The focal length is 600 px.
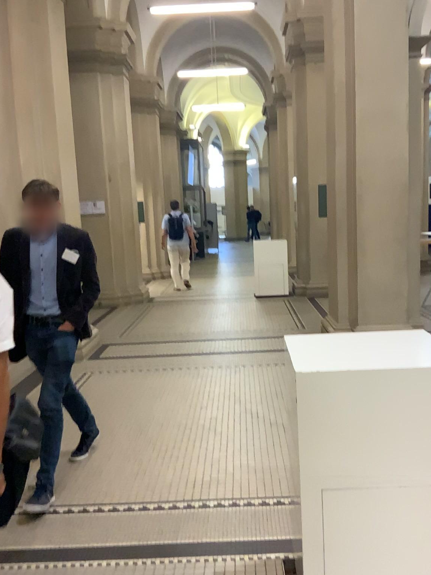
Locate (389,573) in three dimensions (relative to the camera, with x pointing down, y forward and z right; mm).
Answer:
(1005, 2090, 611)

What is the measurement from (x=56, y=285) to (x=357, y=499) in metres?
2.13

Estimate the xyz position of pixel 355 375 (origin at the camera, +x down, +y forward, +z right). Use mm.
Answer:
(297, 2006, 470)

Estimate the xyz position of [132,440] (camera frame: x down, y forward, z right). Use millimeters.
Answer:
(1033, 4069, -557)

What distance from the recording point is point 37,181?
132 inches

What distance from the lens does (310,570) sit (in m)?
2.13

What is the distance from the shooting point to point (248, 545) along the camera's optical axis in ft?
9.08

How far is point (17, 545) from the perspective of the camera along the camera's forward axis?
2.83 meters

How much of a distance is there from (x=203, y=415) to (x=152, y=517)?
145 cm

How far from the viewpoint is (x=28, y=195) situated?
3.28 metres

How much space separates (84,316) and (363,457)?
202 centimetres

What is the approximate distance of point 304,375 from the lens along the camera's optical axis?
80.7 inches

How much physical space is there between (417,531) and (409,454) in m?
0.28

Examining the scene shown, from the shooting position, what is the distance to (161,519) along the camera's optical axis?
3.03m

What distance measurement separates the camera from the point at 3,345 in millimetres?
1758

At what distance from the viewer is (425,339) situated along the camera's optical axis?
7.55ft
